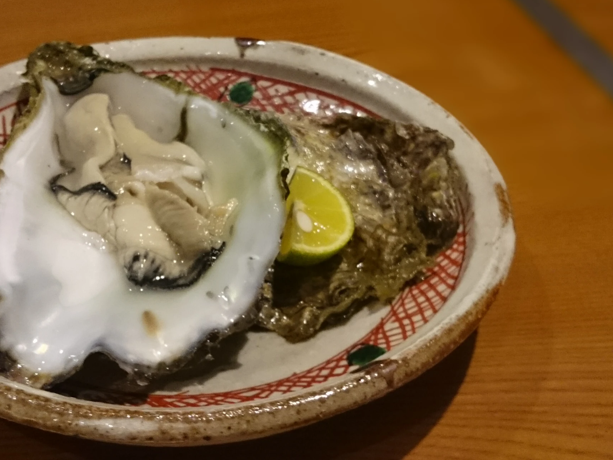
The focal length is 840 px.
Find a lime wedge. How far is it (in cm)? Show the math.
Pixel: (314, 220)
Edges: (310, 264), (318, 175)
Apparent size = √((318 - 310)² + (264 - 175)²) = 89 px
Real size ≈ 2.8 cm
Distance from the camera = focal length · real size / apparent size = 840 · 2.8 / 89 = 26.4 cm
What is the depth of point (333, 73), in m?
0.32
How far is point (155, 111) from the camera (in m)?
0.27
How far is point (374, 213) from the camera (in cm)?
28.1
